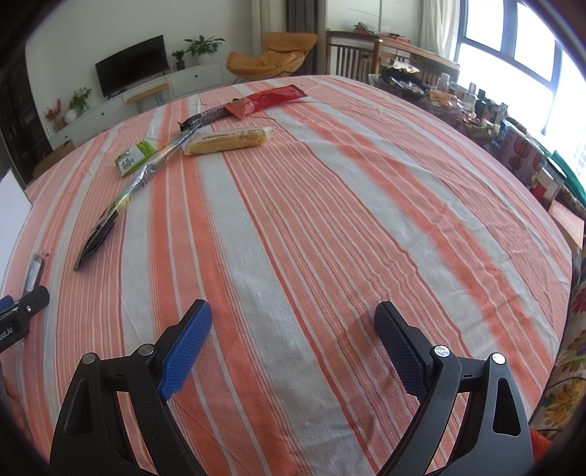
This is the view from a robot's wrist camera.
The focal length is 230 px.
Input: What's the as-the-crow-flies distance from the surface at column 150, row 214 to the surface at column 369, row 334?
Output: 18.9 cm
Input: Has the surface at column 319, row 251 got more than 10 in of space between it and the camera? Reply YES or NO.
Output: NO
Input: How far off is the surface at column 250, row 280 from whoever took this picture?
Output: 12.9 cm
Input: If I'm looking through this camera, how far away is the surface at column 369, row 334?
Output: 10.7 cm
